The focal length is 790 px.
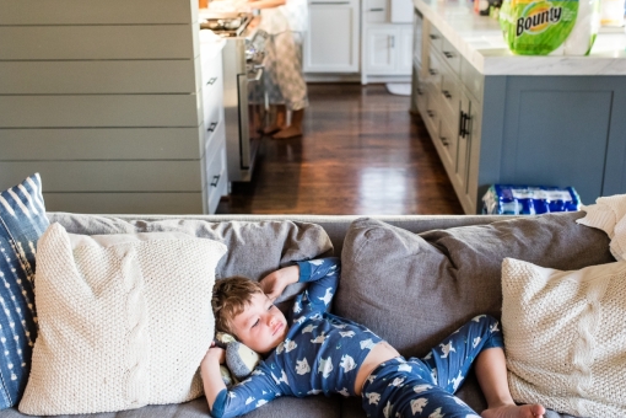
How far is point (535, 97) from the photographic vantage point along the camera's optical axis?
3244mm

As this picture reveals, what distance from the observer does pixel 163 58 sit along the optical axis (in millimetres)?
3423

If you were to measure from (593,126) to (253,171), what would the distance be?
2269 mm

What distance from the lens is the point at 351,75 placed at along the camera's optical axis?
7.48 metres

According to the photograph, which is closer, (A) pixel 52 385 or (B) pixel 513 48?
(A) pixel 52 385

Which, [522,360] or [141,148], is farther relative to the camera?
[141,148]

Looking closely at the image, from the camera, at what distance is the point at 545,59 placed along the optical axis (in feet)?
10.4

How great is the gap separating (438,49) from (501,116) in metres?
1.72

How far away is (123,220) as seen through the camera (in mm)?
2153

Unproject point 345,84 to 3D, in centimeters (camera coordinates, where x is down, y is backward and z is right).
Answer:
(-117, -742, 31)

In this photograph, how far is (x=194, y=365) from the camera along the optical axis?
1789mm

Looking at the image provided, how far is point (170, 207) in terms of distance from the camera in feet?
12.1

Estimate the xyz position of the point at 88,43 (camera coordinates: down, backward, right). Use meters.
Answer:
(-0.71, -3.41, -0.96)

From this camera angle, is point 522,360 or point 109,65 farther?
point 109,65

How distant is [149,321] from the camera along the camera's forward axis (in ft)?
5.72

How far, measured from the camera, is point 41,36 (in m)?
3.41

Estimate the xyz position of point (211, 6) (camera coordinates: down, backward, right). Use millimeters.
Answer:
(-1402, -5500, -703)

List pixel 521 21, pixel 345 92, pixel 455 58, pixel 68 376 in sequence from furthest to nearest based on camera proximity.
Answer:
pixel 345 92 → pixel 455 58 → pixel 521 21 → pixel 68 376

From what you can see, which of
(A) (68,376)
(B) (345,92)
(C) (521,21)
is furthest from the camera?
(B) (345,92)

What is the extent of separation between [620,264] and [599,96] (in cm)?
157

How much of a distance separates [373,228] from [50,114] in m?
2.07

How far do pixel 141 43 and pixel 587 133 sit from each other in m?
1.92

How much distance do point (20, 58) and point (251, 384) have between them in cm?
227
